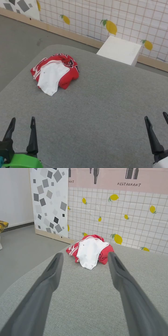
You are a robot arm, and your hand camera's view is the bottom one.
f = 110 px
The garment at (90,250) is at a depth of 15.5 in.
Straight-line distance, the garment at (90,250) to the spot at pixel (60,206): 39.5 in.
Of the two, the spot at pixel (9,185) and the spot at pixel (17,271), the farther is the spot at pixel (9,185).
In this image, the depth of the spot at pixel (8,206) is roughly 59.8 in.
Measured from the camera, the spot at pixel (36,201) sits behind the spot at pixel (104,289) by 40.8 in.
